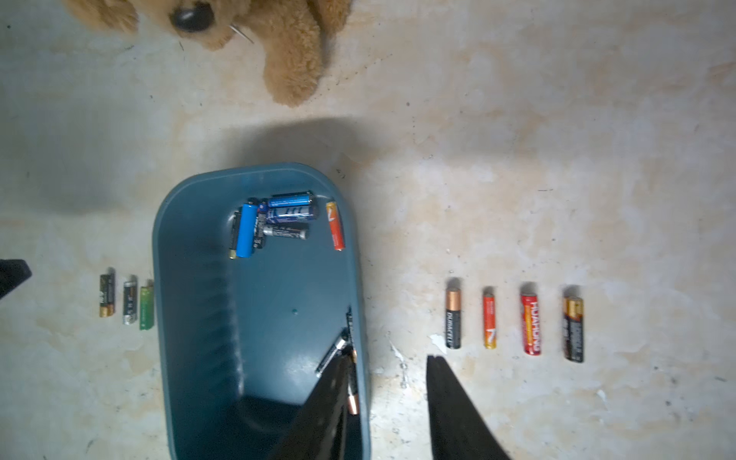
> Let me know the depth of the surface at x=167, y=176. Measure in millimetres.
276 millimetres.
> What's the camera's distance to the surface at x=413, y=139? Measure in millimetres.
241 millimetres.
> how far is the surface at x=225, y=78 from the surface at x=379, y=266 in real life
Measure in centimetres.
24.0 centimetres.
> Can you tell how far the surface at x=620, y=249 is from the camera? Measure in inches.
8.6 inches.
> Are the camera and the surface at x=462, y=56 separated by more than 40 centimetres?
No.
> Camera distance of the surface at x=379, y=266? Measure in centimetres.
24.5 centimetres.
